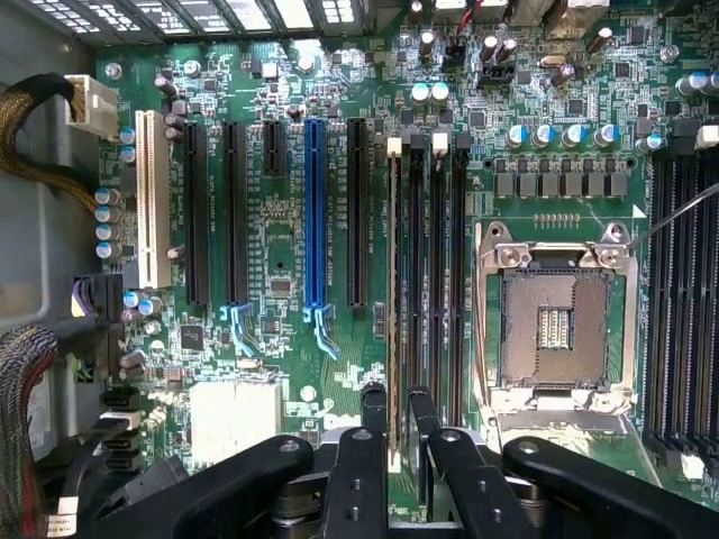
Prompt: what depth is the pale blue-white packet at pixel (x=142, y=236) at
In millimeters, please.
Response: not in this picture

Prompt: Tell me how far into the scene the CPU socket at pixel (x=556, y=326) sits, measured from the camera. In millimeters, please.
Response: 213

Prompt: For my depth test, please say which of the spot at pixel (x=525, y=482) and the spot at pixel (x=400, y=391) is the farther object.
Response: spot at pixel (x=400, y=391)

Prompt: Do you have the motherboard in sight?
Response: yes

